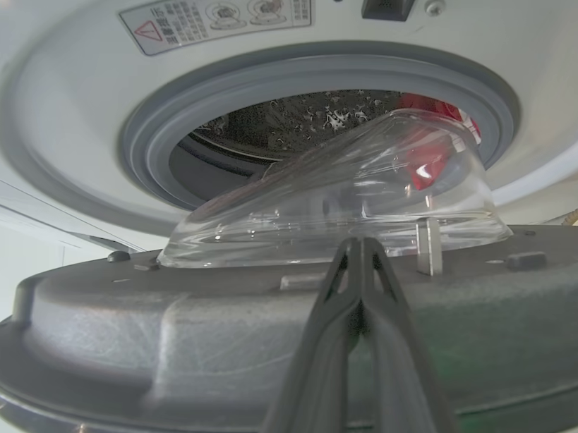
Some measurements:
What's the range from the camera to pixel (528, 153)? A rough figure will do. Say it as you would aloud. ten inches
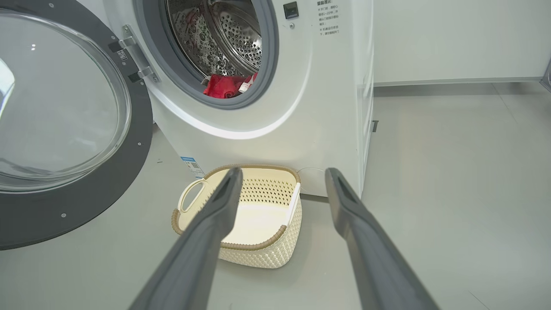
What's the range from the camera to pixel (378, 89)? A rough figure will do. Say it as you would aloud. forty-one inches
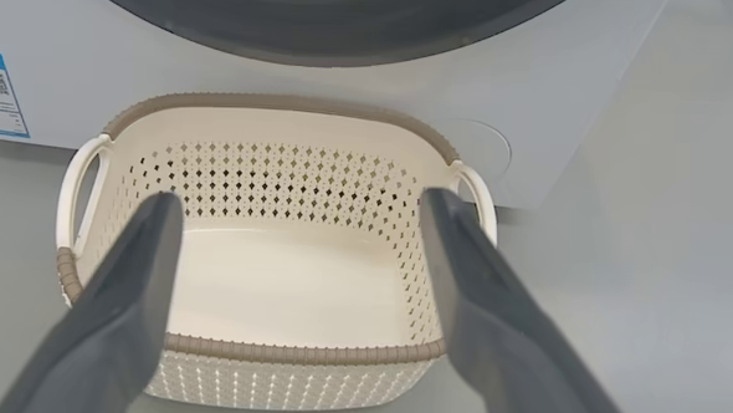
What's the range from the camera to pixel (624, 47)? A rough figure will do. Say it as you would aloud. eighteen inches
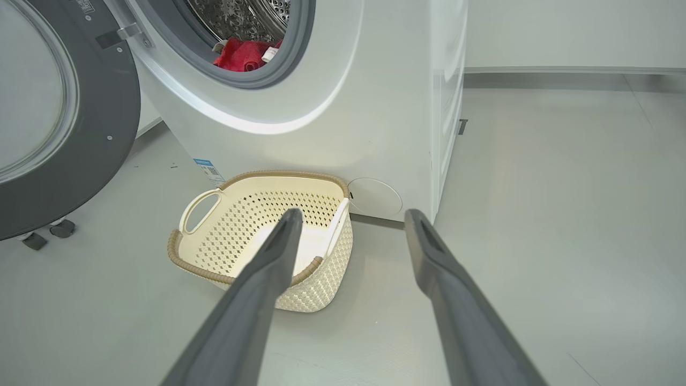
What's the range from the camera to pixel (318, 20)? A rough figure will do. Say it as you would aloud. thirteen inches
